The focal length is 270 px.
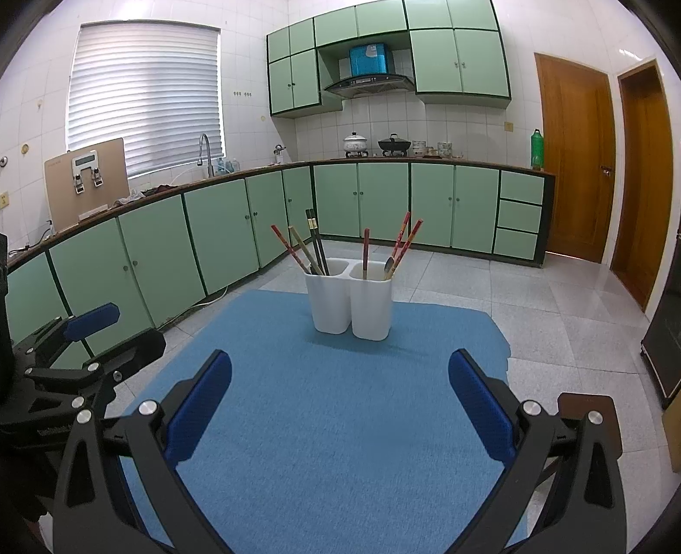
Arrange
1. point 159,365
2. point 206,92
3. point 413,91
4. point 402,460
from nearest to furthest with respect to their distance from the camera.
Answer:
point 402,460 < point 159,365 < point 206,92 < point 413,91

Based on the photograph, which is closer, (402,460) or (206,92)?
(402,460)

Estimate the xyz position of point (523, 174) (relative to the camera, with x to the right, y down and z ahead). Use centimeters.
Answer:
(134.8, -75.6, 150.4)

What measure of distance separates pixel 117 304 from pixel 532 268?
9.272 feet

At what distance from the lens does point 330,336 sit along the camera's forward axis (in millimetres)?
478

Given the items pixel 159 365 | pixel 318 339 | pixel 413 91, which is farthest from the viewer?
pixel 413 91

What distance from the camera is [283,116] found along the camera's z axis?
2.485 meters

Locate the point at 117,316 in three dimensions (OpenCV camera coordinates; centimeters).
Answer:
(-19.3, 3.4, 16.7)

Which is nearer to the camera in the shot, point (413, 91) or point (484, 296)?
point (484, 296)

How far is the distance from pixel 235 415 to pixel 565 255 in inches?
114.73

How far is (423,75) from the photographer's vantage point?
62.45 inches

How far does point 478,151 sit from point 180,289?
2.632m

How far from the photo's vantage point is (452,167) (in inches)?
69.47

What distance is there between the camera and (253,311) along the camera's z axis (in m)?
0.570

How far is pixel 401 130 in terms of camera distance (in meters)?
2.277

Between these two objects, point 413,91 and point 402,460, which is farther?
point 413,91

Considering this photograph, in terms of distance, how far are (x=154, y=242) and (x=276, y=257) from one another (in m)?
1.032

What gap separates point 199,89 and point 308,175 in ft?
4.364

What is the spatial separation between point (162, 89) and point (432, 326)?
2.347 m

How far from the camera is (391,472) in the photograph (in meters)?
0.239

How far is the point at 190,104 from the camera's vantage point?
1586 mm

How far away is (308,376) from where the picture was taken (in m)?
0.393

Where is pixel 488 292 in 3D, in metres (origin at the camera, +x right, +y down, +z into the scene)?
(0.940, 0.096, 1.501)
